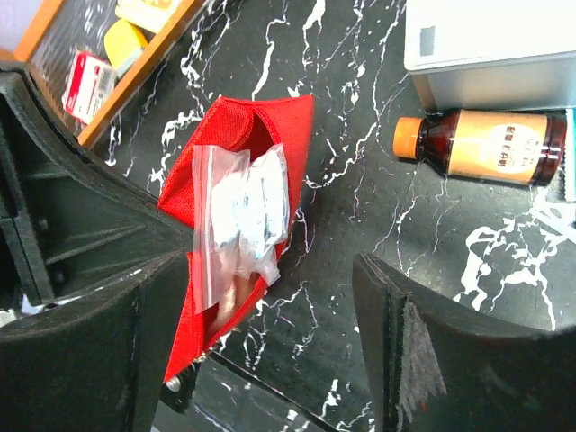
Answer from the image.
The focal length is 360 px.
Prompt: need width of the orange cap
Response: 1.6 centimetres

Prompt: quick check: the orange cap or the amber pill bottle closer to cam?
Response: the amber pill bottle

Prompt: What is the Euclidean distance between the amber pill bottle at pixel [508, 148] and the orange cap at pixel [405, 144]?
Response: 6.3 centimetres

Prompt: How long is the orange cap please?
Response: 2.7 centimetres

